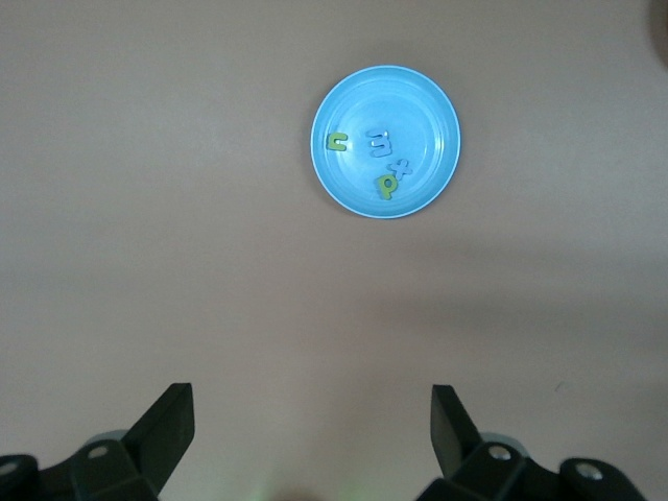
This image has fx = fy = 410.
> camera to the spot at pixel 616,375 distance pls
Roughly 612 millimetres.
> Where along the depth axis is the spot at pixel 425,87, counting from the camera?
Maybe 529 millimetres.
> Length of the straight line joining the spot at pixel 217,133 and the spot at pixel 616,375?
Somewhere around 694 millimetres.
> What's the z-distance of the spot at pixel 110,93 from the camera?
That's 563 millimetres.
